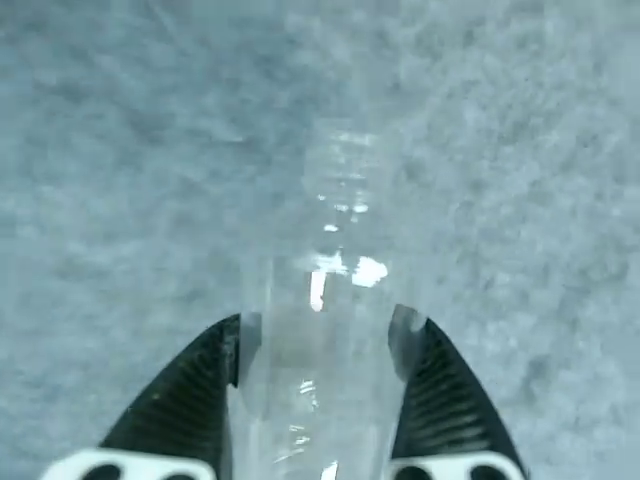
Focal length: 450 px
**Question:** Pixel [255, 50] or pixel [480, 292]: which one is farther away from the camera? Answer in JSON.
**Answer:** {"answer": "pixel [480, 292]"}

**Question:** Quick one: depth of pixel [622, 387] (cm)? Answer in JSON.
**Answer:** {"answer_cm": 16.5}

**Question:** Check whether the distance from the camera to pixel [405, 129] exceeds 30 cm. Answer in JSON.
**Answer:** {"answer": false}

